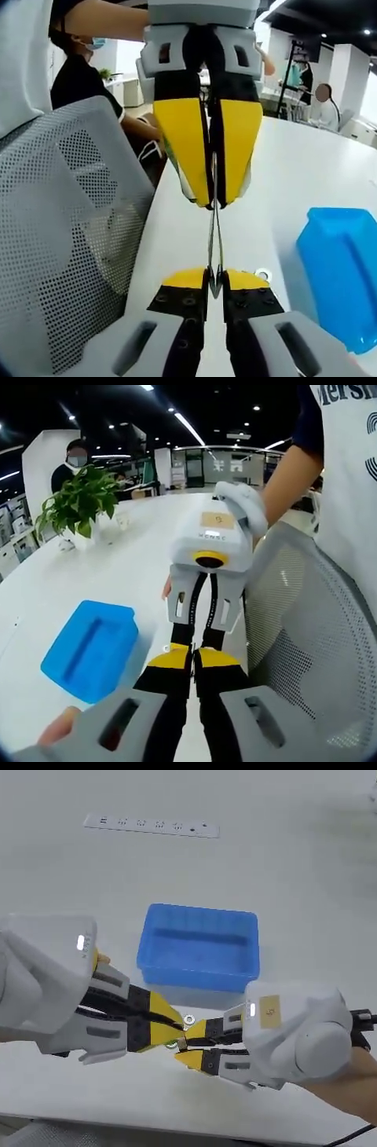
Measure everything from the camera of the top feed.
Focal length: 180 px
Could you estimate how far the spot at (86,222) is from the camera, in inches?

7.2 inches

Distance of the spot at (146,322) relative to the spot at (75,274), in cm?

15.0 centimetres

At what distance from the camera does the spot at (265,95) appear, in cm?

184.6 centimetres

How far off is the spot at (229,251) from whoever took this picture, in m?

0.184 metres

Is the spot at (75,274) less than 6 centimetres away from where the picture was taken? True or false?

False

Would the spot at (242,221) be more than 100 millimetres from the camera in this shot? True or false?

True

